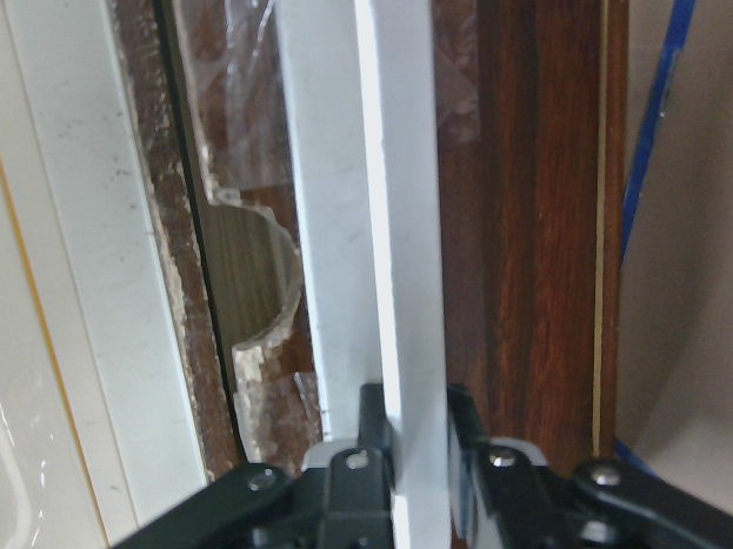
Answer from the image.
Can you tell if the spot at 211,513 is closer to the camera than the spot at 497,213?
yes

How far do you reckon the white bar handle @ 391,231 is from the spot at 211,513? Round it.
0.07 m

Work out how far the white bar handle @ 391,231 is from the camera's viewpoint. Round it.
0.12 m

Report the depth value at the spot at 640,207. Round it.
0.25 m

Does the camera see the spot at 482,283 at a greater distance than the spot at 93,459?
yes

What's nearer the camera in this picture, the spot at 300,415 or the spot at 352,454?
the spot at 352,454

